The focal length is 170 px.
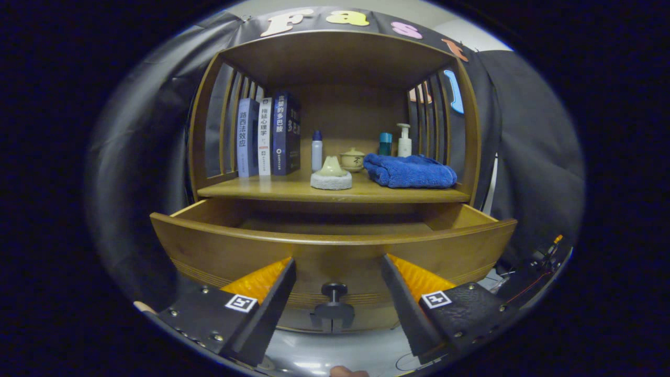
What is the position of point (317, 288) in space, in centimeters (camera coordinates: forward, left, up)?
(14.6, 2.0, -10.5)

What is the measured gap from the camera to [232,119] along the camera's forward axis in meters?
0.342

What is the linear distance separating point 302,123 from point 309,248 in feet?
1.792

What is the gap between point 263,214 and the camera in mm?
440

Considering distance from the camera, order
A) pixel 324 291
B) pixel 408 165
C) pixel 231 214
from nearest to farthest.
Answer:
pixel 324 291 → pixel 408 165 → pixel 231 214

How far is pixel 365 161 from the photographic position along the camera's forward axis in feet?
1.426

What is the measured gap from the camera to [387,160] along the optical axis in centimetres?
32.5

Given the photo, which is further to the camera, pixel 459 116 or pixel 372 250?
pixel 459 116

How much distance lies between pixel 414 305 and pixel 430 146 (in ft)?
1.574

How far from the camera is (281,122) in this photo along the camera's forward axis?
390mm

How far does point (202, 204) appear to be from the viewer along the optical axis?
0.236 m

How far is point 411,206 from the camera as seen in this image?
1.524ft

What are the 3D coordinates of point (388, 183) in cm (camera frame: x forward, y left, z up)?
(30.5, -9.2, 2.6)

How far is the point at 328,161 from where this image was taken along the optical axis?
0.305 metres

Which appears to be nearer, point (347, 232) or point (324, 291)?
point (324, 291)

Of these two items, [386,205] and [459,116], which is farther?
[459,116]

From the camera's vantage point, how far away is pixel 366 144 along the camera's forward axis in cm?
57.8

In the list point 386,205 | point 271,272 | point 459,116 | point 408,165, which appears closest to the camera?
point 271,272

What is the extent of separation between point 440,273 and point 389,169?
21.5cm

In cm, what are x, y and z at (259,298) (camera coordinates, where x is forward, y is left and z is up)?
(7.4, 4.6, -6.9)

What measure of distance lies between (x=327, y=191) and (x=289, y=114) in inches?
12.09

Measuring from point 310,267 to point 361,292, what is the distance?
0.210 feet

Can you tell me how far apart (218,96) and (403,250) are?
2.839 feet
